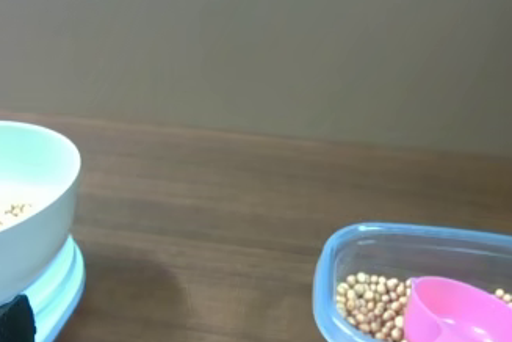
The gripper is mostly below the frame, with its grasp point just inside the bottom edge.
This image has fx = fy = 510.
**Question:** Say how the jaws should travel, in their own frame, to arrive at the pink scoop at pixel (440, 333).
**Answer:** 3.1 in to the right, 4.7 in down, 4.7 in forward

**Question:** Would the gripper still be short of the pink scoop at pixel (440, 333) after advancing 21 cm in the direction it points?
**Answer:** no

